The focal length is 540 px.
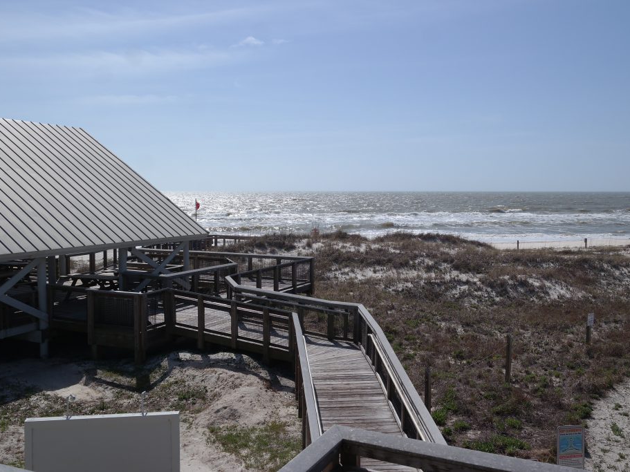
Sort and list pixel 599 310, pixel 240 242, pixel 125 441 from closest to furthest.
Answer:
pixel 125 441 < pixel 599 310 < pixel 240 242

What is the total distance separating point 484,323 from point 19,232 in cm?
1394

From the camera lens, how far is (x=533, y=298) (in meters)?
21.5

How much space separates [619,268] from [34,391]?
81.7ft

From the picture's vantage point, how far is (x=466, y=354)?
1477cm

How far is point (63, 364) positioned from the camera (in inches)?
514

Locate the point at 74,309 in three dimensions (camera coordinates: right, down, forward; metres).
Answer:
(-6.28, 1.93, 14.30)

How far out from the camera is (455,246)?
121 feet

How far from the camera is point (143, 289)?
15268 millimetres

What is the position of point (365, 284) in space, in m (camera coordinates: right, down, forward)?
(2.22, 2.13, 23.72)

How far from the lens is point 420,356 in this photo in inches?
571

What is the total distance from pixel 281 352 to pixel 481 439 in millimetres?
4481

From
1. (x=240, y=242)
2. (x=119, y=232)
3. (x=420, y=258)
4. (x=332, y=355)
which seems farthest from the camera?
(x=240, y=242)

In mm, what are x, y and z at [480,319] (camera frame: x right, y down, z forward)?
(5650, 2862, 18392)

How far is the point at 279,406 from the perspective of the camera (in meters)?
10.6

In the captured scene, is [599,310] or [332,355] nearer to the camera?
[332,355]

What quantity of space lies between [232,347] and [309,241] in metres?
24.7

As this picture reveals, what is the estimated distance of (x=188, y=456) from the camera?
8.73 metres

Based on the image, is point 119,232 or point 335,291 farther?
point 335,291

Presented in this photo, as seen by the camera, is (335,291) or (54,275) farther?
(335,291)

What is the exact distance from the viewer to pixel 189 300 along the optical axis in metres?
13.6

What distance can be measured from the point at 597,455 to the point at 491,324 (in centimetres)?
840

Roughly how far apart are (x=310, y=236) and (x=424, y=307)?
71.0ft
